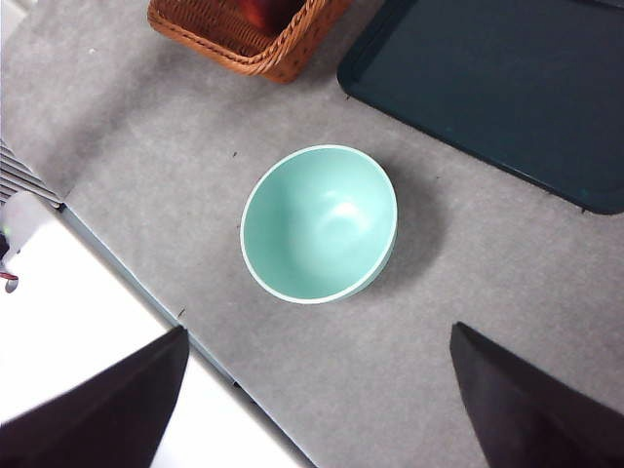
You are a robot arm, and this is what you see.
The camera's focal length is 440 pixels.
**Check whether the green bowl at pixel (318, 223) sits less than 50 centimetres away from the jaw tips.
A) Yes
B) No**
A) Yes

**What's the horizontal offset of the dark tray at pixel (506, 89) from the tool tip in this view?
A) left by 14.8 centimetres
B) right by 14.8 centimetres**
B) right by 14.8 centimetres

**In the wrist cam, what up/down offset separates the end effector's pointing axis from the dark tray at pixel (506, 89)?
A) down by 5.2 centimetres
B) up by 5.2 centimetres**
B) up by 5.2 centimetres

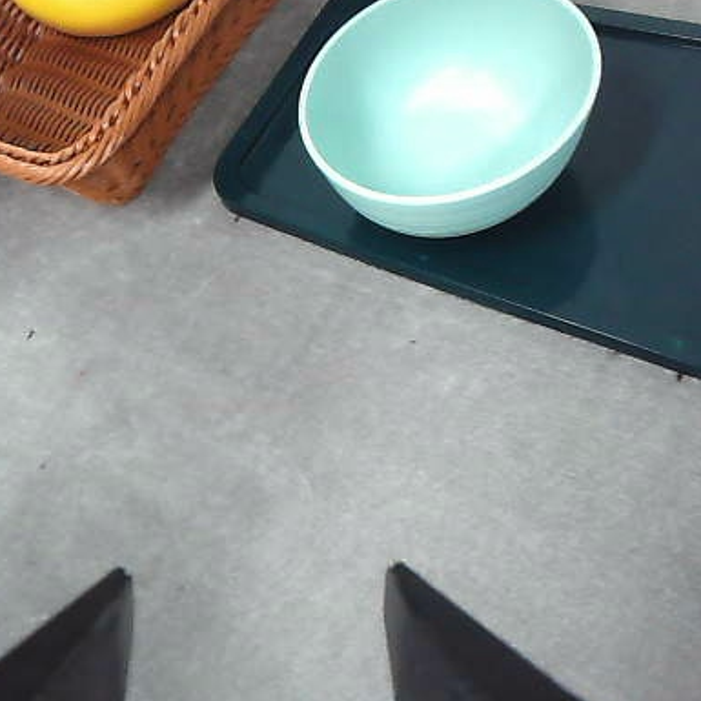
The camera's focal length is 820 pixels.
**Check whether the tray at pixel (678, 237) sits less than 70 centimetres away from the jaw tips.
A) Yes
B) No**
A) Yes

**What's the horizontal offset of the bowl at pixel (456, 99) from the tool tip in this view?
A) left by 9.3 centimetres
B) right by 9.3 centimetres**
B) right by 9.3 centimetres

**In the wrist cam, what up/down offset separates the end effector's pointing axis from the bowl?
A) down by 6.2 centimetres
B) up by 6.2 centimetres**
B) up by 6.2 centimetres

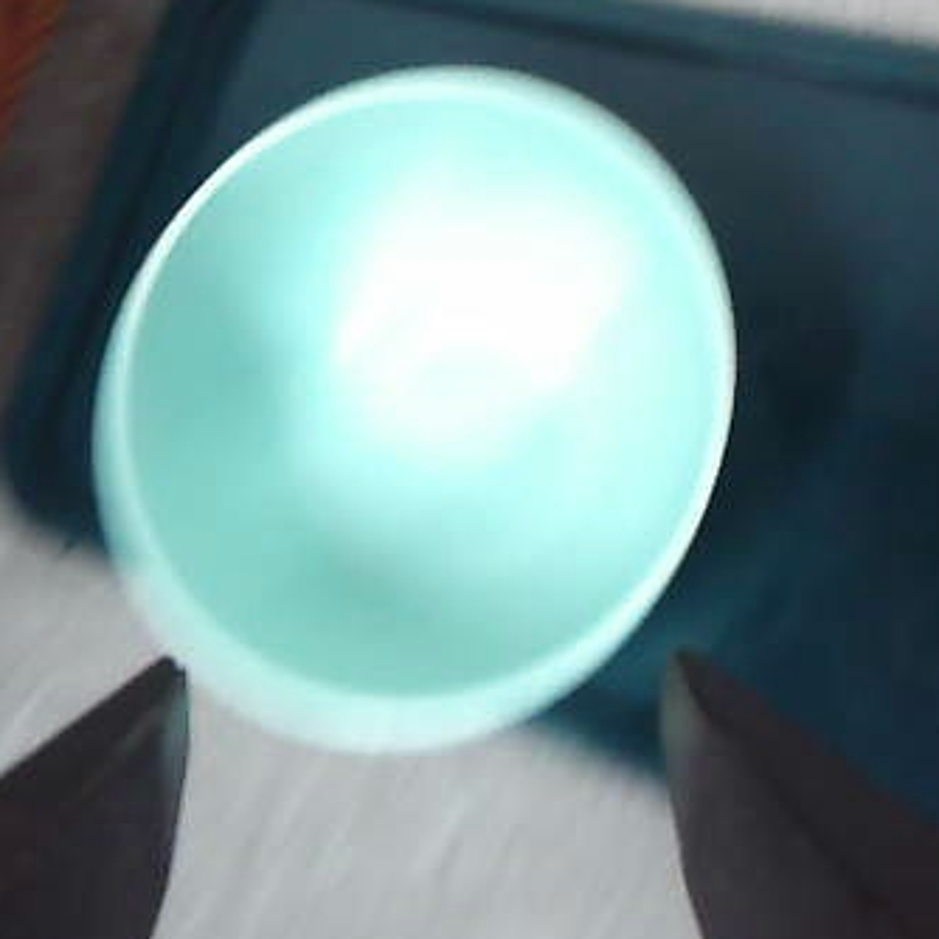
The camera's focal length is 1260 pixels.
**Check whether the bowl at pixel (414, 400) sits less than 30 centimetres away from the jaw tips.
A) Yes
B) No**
A) Yes

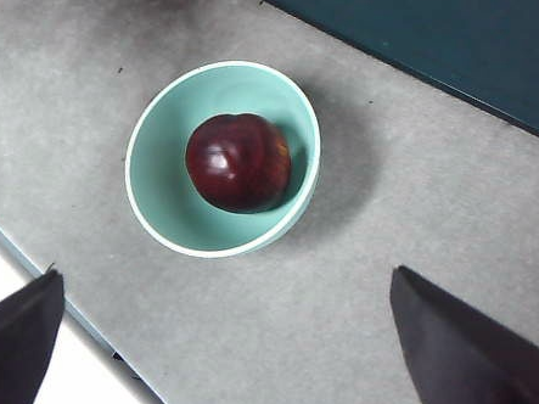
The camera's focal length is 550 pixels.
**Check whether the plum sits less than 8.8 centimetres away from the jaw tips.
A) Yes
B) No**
B) No

